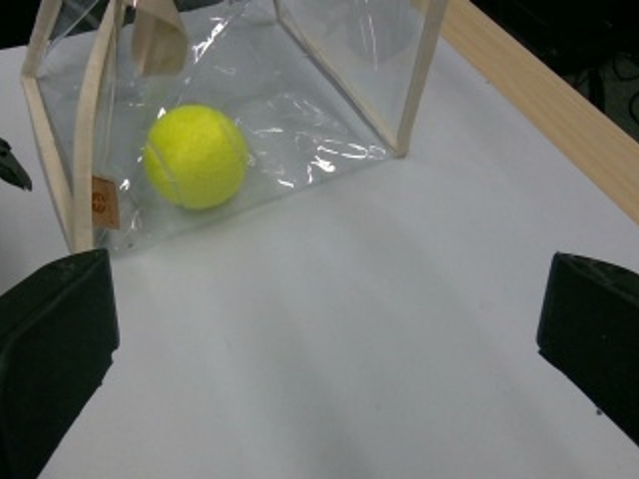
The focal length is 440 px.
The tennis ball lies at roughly 25 cm from the camera.
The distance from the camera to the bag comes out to 39 cm.
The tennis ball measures 6 cm across.
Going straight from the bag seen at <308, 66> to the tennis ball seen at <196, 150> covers 19 cm.
